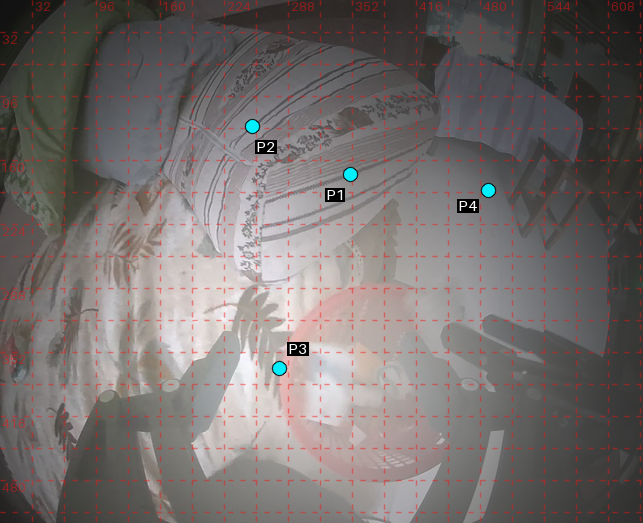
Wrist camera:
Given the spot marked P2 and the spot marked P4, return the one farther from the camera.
spot marked P4
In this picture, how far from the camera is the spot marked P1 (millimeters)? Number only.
207
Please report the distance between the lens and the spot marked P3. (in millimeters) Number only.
238
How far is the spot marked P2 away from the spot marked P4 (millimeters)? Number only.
1491
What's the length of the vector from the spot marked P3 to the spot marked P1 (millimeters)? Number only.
200
